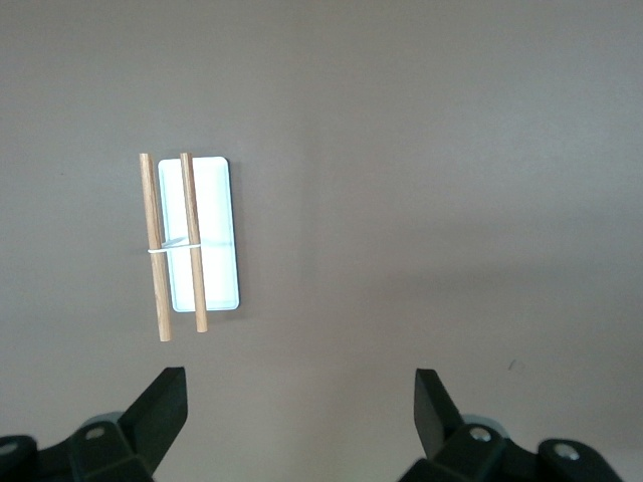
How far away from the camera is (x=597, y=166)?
0.612 m

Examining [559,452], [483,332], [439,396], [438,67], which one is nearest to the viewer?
[559,452]

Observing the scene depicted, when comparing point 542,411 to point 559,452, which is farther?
point 542,411

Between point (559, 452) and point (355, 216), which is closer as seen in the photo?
point (559, 452)

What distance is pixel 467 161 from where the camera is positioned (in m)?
0.608

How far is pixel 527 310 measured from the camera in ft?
2.099

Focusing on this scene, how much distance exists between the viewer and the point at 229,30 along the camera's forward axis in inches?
22.87

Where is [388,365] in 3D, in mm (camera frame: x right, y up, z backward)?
(106, -200, -649)

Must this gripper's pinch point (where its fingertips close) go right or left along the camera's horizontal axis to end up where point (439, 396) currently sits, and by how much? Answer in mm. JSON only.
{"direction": "right", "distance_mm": 48}

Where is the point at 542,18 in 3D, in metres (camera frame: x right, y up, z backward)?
(0.329, 0.343, -0.583)

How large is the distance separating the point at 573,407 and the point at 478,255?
318 mm

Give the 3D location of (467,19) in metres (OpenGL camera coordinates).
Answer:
(0.216, 0.341, -0.582)

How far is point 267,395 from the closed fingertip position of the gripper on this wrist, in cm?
53.2

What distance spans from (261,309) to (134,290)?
0.209 meters

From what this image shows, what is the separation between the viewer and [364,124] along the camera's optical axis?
0.600m

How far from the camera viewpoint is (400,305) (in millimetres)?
637

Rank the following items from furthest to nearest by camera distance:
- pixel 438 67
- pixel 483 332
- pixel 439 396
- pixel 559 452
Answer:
pixel 483 332
pixel 438 67
pixel 439 396
pixel 559 452

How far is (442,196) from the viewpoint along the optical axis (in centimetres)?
61.5

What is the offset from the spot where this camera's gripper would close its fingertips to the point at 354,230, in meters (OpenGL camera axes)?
(0.057, 0.086, -0.456)

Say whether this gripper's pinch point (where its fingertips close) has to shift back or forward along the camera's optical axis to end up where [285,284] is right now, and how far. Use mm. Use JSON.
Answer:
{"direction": "forward", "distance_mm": 466}

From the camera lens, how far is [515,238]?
0.625 metres

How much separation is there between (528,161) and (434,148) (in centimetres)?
15.2

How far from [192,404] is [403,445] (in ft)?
1.207

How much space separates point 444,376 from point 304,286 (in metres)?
0.280

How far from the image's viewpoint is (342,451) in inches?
26.31

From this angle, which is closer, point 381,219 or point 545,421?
point 381,219

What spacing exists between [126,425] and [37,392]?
708 mm
